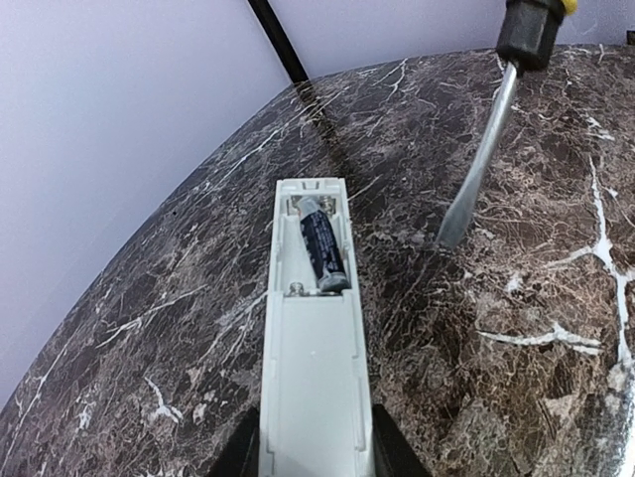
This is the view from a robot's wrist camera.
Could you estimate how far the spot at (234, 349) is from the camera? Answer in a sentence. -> The spot at (234, 349) has a depth from the camera of 24.3 cm.
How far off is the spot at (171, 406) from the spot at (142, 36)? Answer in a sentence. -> Measured in 3D, the distance from the spot at (142, 36) to the spot at (171, 406) is 60.0 cm.
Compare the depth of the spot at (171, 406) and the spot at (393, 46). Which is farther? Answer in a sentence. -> Of the spot at (171, 406) and the spot at (393, 46), the more distant from the viewpoint is the spot at (393, 46).
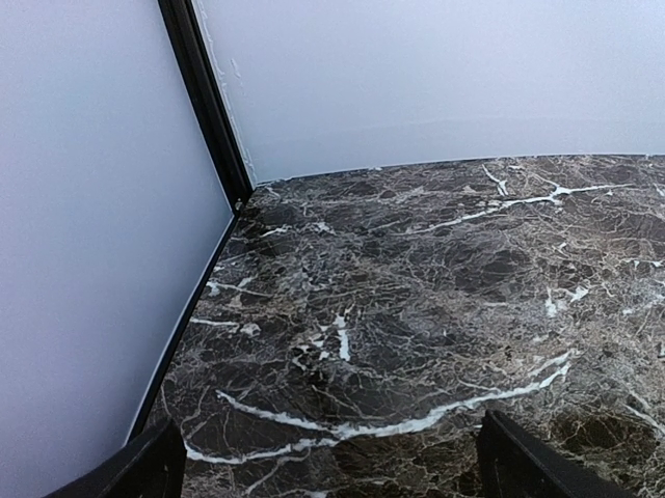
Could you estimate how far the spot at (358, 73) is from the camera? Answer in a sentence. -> The spot at (358, 73) has a depth from the camera of 38.2 cm.
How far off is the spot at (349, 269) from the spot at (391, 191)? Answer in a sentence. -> Measured in 3D, the distance from the spot at (391, 191) to the spot at (349, 269) is 12.3 cm.
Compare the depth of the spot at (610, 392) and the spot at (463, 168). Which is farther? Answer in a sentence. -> Of the spot at (610, 392) and the spot at (463, 168), the more distant from the viewpoint is the spot at (463, 168).
